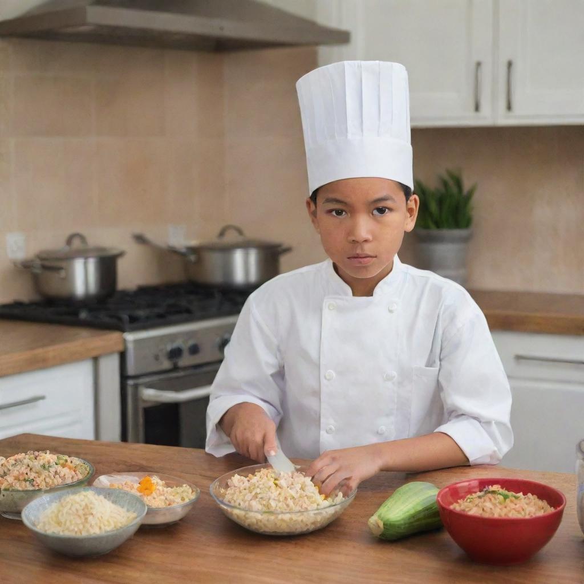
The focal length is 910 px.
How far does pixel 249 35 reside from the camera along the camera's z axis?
9.50 feet

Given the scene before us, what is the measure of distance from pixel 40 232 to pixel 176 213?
66 centimetres

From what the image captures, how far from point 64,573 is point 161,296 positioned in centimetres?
208

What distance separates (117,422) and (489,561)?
1.64m

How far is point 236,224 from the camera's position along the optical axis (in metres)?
3.71

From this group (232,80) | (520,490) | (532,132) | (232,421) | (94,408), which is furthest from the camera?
(232,80)

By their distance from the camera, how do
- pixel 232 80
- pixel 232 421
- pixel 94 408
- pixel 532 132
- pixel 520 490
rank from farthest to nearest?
pixel 232 80, pixel 532 132, pixel 94 408, pixel 232 421, pixel 520 490

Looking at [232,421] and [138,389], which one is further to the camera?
[138,389]

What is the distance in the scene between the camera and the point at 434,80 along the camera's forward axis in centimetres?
290

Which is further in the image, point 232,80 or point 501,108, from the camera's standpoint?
point 232,80

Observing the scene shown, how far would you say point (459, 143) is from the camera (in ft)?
10.6

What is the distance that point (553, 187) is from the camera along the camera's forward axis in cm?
307

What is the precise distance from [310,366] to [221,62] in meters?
2.32

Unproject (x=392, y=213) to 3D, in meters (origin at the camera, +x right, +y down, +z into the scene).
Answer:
(0.16, -0.12, 1.44)

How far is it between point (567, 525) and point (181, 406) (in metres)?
1.65

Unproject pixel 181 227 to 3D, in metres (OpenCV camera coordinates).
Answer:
(-0.43, -0.25, 3.55)

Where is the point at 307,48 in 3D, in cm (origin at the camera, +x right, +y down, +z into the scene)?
(6, -92, 344)

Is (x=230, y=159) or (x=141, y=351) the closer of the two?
(x=141, y=351)

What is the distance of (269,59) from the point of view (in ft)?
11.7

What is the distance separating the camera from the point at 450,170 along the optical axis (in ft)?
10.6

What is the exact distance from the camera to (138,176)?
11.0 ft

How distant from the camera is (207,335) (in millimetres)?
2758

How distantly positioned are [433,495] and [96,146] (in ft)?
7.65
